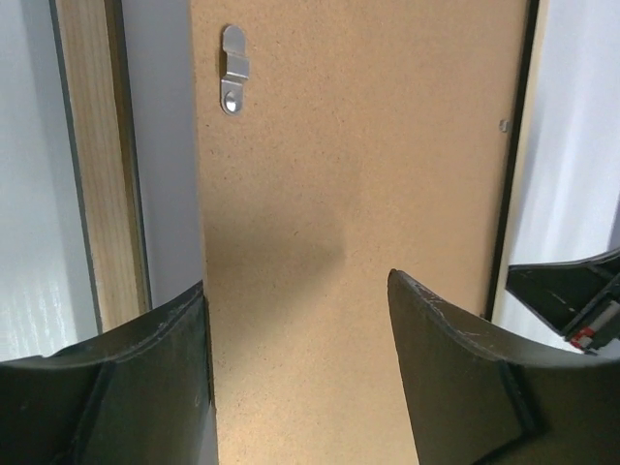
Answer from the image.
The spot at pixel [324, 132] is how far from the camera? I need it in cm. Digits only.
14.6

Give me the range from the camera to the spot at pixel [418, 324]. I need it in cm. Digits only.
11.0

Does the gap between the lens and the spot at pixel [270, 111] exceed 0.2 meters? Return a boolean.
False

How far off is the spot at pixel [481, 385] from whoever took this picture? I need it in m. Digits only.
0.069

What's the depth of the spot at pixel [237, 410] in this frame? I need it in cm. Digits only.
13.4

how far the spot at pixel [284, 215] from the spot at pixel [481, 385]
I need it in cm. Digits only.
8.6

